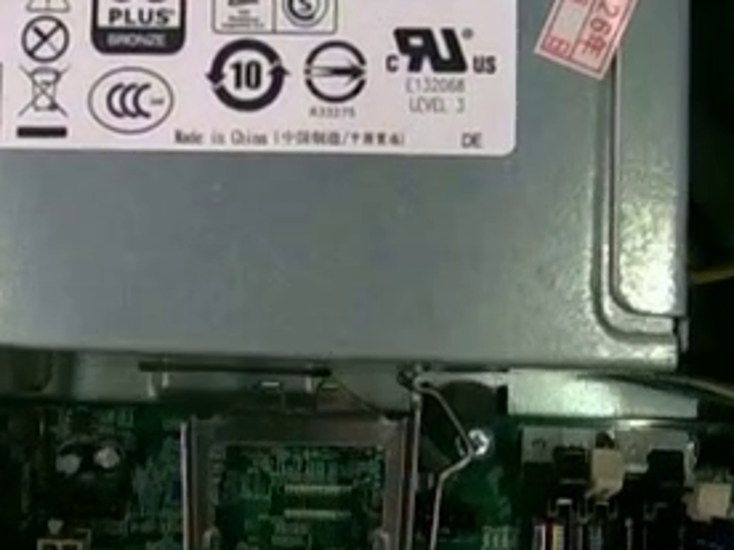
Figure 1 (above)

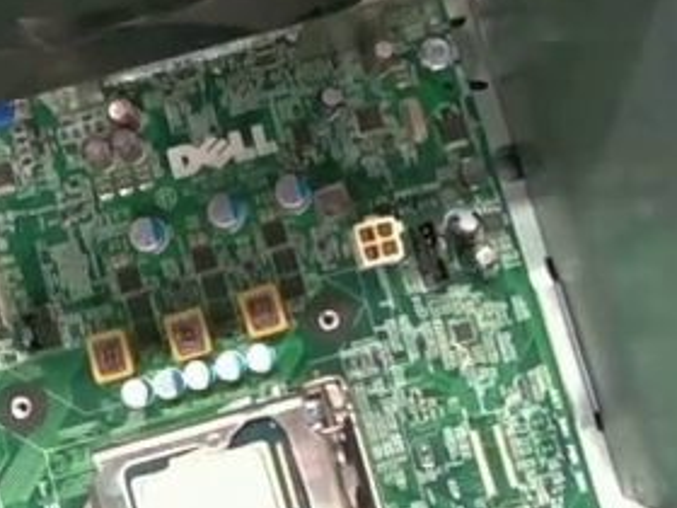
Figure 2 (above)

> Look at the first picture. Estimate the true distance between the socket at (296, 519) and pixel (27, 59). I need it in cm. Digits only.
15.9
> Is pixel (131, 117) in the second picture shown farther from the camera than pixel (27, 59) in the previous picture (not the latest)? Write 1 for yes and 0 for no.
1
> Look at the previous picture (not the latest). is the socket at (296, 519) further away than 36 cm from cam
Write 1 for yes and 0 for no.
0
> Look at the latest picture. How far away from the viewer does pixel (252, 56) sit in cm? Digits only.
23.7
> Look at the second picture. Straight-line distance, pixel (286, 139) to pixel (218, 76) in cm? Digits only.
2.3
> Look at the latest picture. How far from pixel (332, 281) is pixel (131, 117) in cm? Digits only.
6.2
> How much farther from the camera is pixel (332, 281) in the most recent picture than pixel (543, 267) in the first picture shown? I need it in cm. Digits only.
13.1
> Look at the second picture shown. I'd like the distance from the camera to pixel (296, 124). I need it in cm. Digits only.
23.6
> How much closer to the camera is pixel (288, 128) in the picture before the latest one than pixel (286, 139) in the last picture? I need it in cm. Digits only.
13.6
